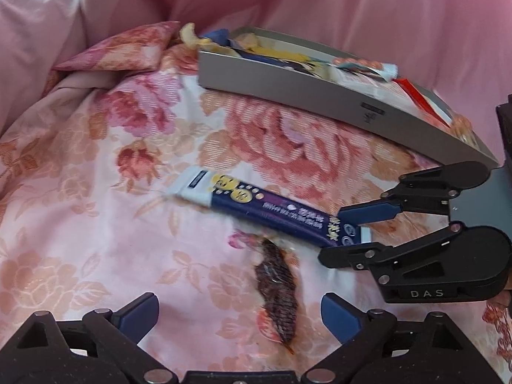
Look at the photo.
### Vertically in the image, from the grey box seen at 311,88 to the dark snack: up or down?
down

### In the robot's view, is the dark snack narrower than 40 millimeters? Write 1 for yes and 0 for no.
1

